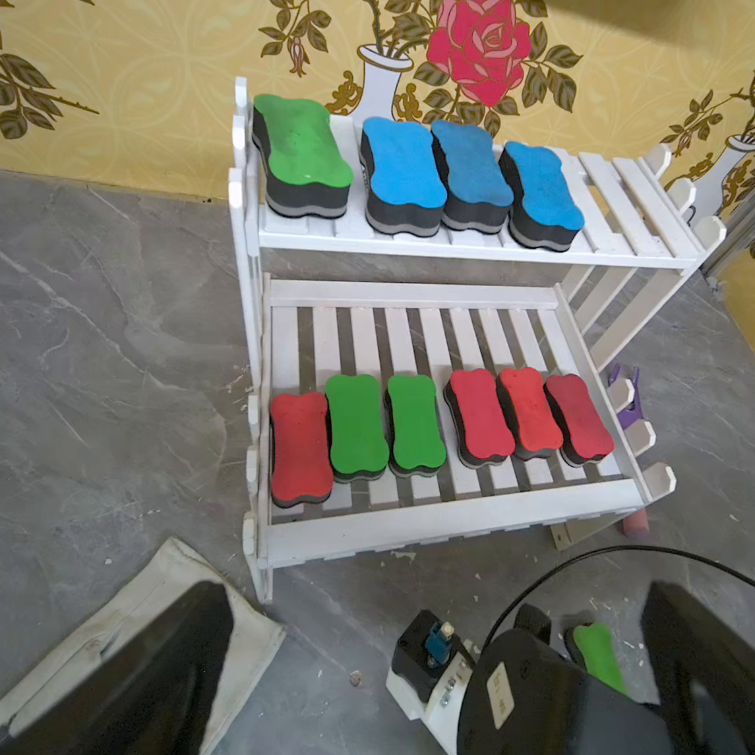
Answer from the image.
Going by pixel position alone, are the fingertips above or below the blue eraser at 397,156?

below

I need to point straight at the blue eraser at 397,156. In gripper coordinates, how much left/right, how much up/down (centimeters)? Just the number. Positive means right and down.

-1.7, -7.2

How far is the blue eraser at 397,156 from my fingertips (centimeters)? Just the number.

20.4

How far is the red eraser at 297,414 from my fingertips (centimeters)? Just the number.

22.1

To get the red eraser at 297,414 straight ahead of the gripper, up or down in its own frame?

down

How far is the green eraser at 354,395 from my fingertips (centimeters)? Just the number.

22.9

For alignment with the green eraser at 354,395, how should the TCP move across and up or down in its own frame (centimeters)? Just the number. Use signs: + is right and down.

-5.4, 7.7

